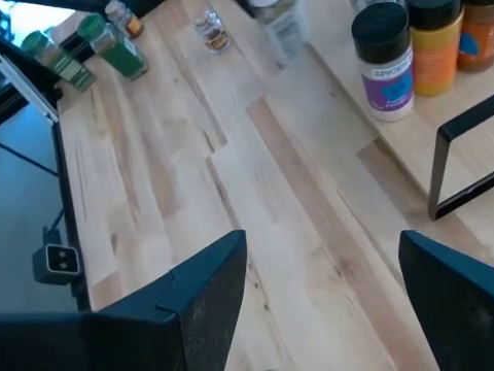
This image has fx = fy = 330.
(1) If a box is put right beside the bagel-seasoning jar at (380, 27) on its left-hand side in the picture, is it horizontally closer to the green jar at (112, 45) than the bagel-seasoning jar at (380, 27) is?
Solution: yes
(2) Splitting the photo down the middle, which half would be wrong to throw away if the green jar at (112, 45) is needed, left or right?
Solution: left
